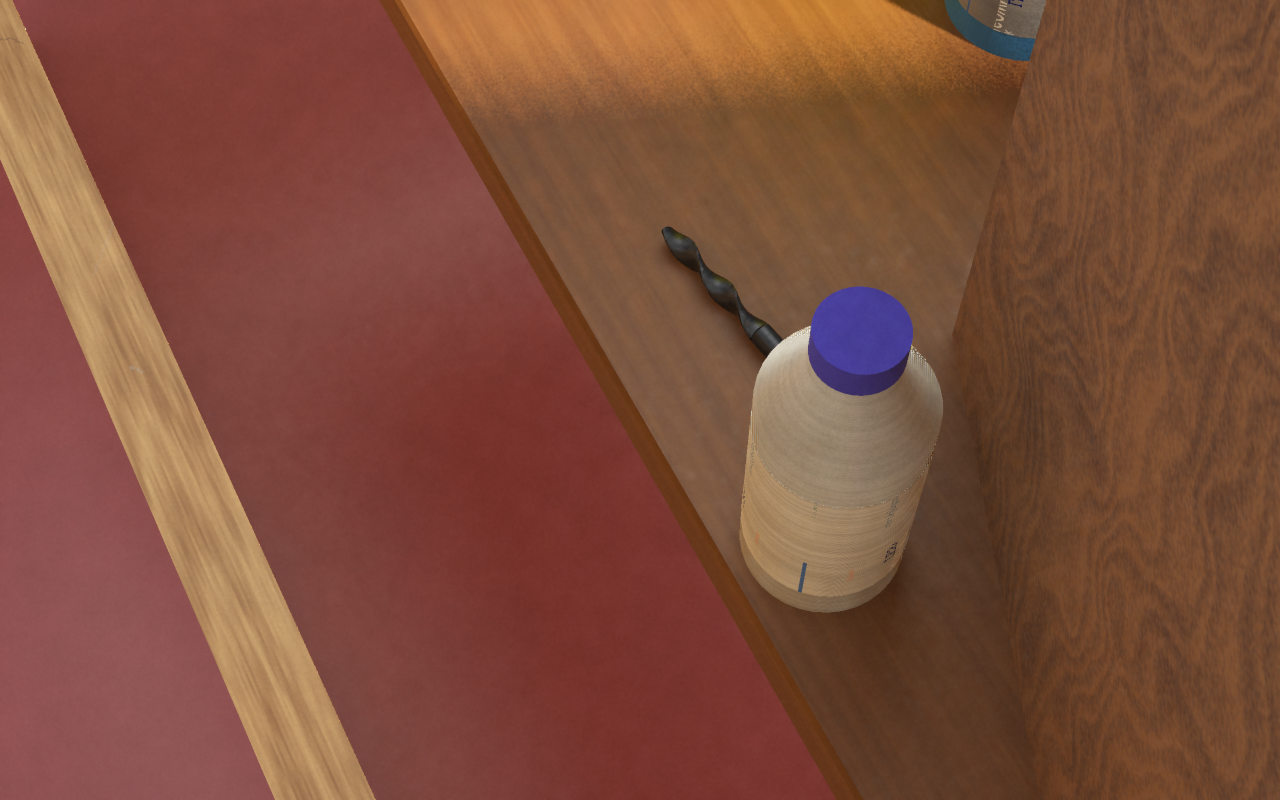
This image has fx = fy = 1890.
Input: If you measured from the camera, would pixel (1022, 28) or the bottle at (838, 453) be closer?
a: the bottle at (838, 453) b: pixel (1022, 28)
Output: a: the bottle at (838, 453)
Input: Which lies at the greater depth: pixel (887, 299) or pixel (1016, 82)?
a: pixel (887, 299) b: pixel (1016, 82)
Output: b: pixel (1016, 82)
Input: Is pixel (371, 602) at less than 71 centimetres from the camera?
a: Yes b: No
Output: b: No
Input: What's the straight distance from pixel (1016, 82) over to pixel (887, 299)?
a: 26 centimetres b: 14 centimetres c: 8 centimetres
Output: a: 26 centimetres
